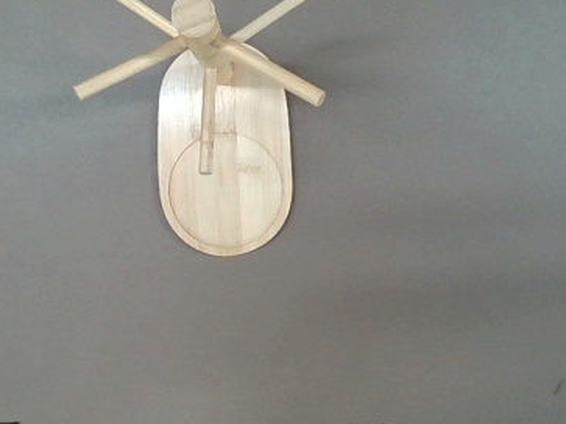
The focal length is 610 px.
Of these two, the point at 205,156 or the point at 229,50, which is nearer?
the point at 229,50

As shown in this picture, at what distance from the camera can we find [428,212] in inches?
25.49

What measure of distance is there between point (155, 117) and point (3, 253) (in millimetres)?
220

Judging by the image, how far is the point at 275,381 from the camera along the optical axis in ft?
2.165

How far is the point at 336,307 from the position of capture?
0.654 meters

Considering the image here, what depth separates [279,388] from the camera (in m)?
0.661

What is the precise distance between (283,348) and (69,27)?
405mm

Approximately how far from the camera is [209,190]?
2.042 ft

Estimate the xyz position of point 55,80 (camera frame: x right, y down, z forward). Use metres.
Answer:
(-0.236, -0.136, 0.613)

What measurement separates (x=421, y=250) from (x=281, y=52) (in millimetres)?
253

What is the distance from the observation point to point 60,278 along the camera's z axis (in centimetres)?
63.6

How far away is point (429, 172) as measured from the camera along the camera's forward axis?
0.643m

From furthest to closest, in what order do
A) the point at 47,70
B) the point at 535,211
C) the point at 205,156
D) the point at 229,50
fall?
the point at 535,211
the point at 47,70
the point at 205,156
the point at 229,50

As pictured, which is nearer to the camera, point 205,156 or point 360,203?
point 205,156

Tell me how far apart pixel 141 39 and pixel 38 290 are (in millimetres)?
289

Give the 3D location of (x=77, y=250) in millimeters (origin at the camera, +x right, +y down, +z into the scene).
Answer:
(-221, 41, 633)

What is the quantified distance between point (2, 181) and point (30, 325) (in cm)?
15.9

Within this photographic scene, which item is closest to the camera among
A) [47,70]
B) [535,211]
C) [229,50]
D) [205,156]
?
[229,50]

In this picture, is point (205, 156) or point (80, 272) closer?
point (205, 156)

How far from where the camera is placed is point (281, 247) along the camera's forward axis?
25.33 inches

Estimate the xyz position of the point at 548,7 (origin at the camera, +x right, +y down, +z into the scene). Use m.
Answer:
(0.265, -0.205, 0.631)

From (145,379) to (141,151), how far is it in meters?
0.249

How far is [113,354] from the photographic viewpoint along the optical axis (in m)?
0.648
